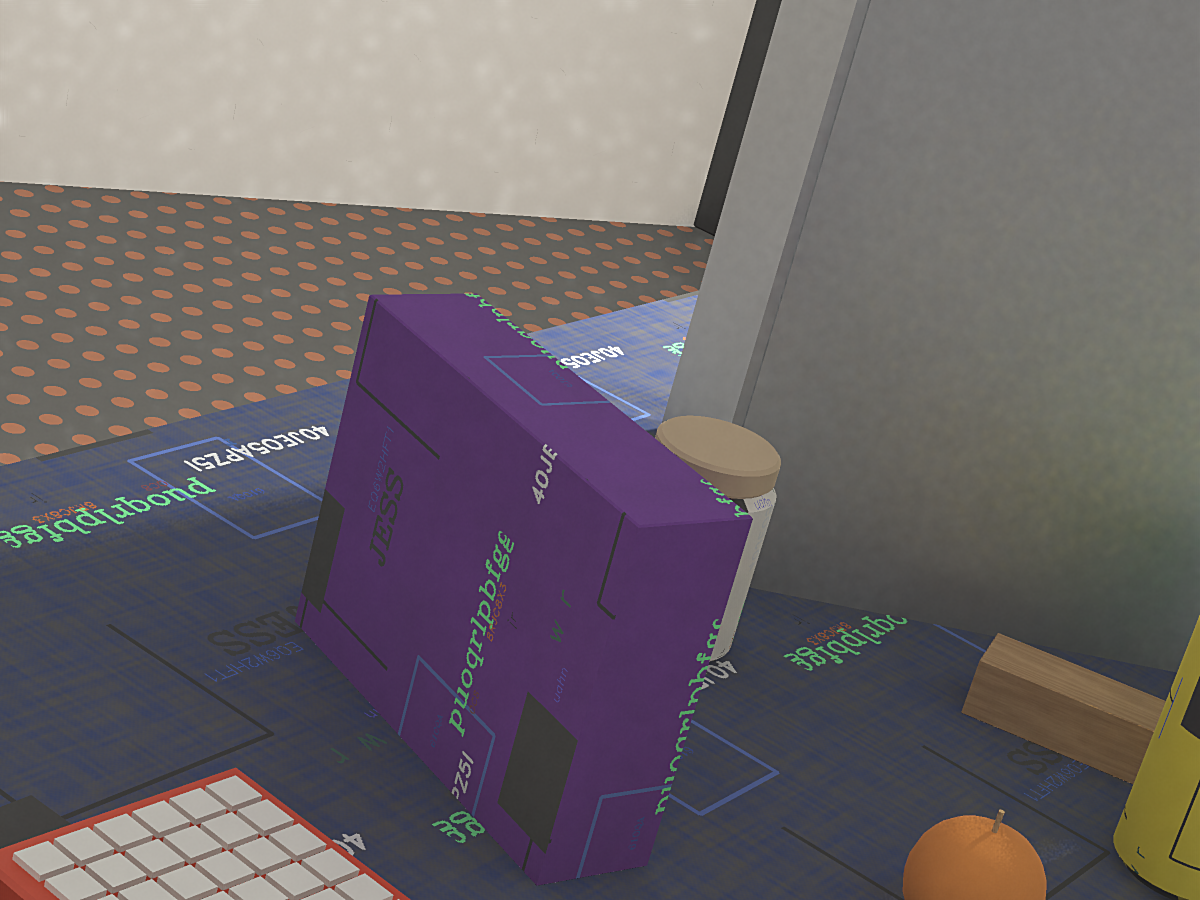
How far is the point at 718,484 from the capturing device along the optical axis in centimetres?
119.7

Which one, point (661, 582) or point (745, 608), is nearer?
point (661, 582)

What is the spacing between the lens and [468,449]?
1063 millimetres

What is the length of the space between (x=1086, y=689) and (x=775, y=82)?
0.37 metres

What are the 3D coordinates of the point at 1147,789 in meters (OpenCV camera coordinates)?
(0.248, 0.154, 1.153)

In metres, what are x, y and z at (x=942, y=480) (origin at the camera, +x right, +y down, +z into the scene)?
(0.178, 0.016, 1.321)

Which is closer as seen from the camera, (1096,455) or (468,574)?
(468,574)

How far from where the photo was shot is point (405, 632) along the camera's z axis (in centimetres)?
110.9

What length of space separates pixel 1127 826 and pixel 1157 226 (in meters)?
0.30

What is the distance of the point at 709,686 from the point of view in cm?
123.1

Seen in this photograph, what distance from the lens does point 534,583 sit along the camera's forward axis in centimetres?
102.9

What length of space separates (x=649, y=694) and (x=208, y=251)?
261.3cm

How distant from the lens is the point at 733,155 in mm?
4107

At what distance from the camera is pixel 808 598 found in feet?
4.42

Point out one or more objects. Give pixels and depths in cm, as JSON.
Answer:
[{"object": "box", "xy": [518, 581], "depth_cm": 103.8}]

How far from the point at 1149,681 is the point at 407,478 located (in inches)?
18.52

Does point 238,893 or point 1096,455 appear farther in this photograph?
point 1096,455

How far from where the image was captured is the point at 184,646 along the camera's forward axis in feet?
3.75
